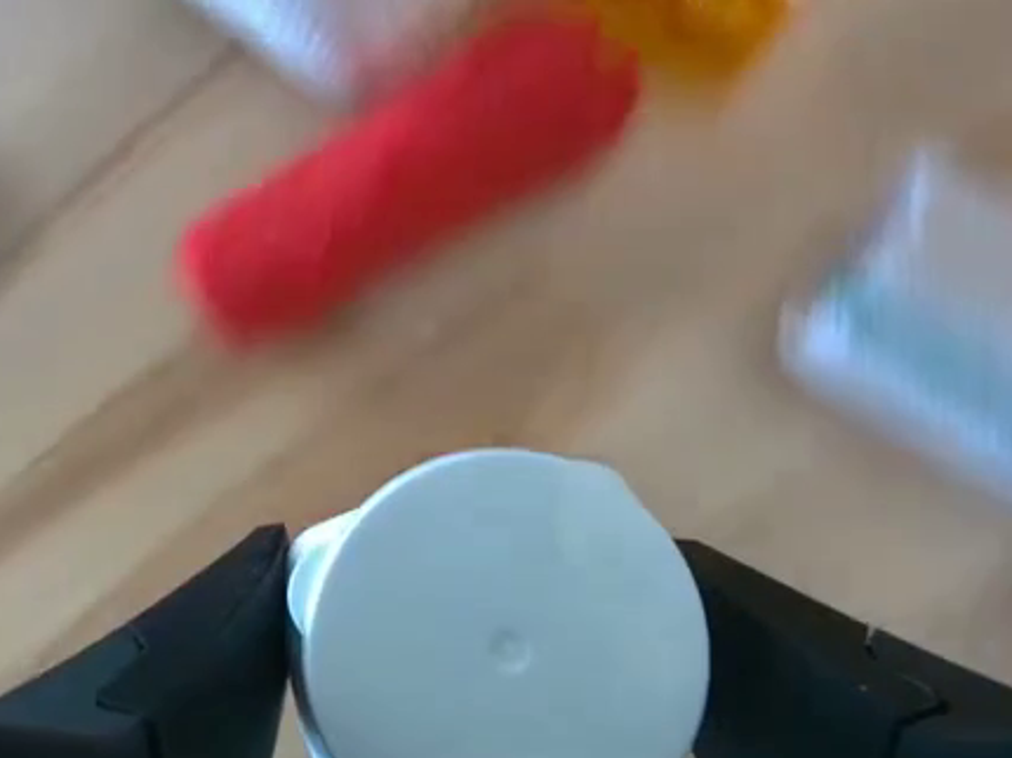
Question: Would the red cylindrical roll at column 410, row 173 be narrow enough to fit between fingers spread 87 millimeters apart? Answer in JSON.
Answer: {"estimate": true}

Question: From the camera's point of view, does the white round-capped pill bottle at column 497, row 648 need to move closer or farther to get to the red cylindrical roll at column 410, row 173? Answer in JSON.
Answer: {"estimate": "farther"}

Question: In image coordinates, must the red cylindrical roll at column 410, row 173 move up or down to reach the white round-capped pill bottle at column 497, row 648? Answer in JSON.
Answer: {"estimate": "down"}

